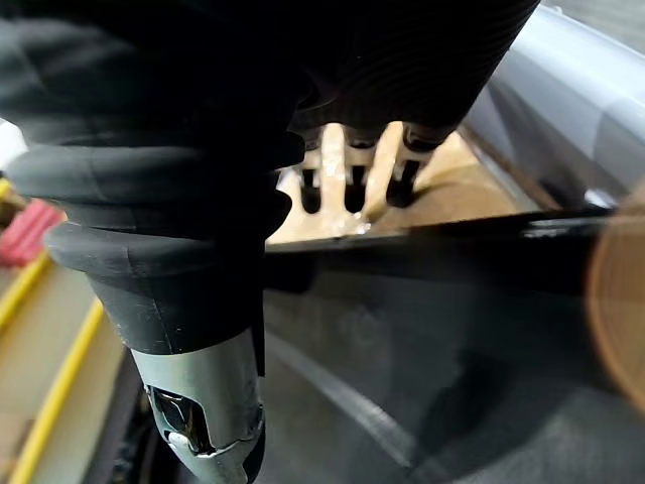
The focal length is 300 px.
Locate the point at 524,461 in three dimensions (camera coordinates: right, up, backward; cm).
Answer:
(4.9, -4.8, -7.0)

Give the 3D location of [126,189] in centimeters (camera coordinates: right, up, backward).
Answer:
(-2.8, 1.0, -4.6)

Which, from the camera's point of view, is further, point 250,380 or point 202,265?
point 250,380

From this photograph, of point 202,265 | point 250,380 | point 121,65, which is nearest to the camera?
point 121,65

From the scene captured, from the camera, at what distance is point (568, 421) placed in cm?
6.9

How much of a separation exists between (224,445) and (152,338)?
3.9 cm

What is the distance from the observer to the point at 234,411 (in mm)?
80

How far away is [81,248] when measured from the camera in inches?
2.11

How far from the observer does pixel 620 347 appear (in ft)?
0.21

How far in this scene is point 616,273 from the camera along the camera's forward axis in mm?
67

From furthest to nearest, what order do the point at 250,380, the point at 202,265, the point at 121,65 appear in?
the point at 250,380 → the point at 202,265 → the point at 121,65

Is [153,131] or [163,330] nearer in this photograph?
[153,131]

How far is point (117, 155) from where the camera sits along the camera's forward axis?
0.04 meters

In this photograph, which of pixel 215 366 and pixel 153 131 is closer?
pixel 153 131

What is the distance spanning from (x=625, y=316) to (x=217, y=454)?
4.07 inches

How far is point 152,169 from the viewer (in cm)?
4.5

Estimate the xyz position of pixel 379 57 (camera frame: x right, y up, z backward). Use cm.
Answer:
(1.3, 4.0, -6.3)

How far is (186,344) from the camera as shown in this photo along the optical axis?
2.64 inches

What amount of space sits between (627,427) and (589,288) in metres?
0.03

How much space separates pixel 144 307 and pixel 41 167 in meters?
0.03

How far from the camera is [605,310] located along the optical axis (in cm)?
6.9

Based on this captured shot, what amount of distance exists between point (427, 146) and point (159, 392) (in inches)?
4.52
